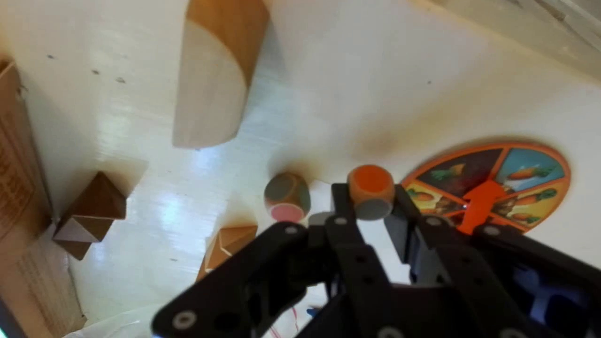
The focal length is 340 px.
Between the curved wooden block at column 211, row 89 and the round spinner disc at column 525, row 166, what's the distance?
[1] 0.273 metres [2] 0.148 metres [3] 0.930 metres [4] 0.504 metres
[2]
What width must the gripper clear to close on the small rounded wooden die at column 371, row 180?
[1] 0.009 metres [2] 0.019 metres [3] 0.041 metres
[2]
Need the farther of the round spinner disc at column 525, row 166 and the curved wooden block at column 211, row 89 from the camera.
[1] the curved wooden block [2] the round spinner disc
[2]
